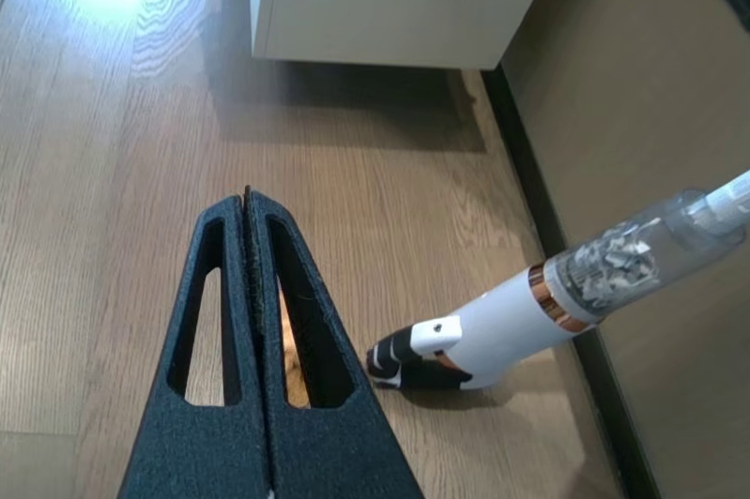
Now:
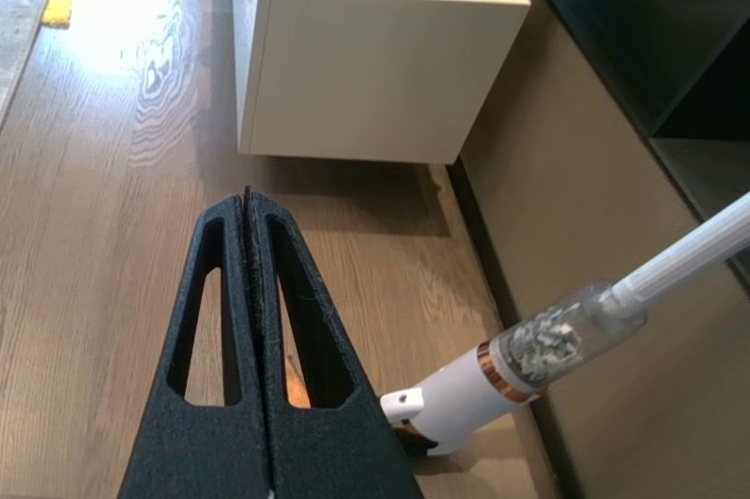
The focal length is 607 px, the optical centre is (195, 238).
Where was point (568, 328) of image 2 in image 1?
[644, 247]
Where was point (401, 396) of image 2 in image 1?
[435, 325]
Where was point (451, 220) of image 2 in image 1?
[487, 134]
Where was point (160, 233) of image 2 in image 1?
[165, 149]
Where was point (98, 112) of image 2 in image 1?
[95, 17]
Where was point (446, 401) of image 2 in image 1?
[487, 331]
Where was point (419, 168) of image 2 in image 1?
[452, 77]
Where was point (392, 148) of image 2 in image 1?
[427, 51]
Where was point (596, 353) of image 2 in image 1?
[678, 275]
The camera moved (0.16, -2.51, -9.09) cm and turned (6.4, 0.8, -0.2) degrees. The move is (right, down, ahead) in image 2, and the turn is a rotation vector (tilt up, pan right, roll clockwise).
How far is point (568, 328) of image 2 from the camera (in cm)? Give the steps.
Match in image 1: (644, 247)
Lens distortion: small
Corrected for the turn = (644, 247) rotated by (-6.4, -0.8, 0.2) degrees = (634, 316)
Parallax in x = 634 − 568 = 66 px
Pixels from centre = 634 − 195 = 439 px
Depth = (focal length × move right − pixels from centre × move ahead) ÷ parallax = (607 × 0.16 − 439 × (-9.09)) ÷ 66 = (97.12 − (-3990.51)) ÷ 66 = 4087.63 ÷ 66 = 61.9 cm
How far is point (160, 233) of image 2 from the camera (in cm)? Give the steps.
Match in image 1: (165, 149)
Lens distortion: small
Corrected for the turn = (165, 149) rotated by (-6.4, -0.8, 0.2) degrees = (157, 217)
Parallax in y = 217 − 233 = -16 px
Pixels from centre = 217 − 238 = -21 px
Depth = (focal length × move down − pixels from centre × move ahead) ÷ parallax = (607 × (-2.51) − (-21) × (-9.09)) ÷ (-16) = (-1523.57 − 190.89) ÷ (-16) = -1714.46 ÷ (-16) = 107.2 cm
